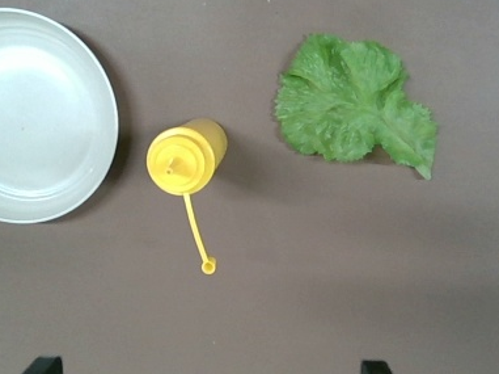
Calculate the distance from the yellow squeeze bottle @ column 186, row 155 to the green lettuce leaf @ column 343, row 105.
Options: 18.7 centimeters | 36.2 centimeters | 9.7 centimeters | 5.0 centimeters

18.7 centimeters

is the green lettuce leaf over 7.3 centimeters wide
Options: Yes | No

Yes

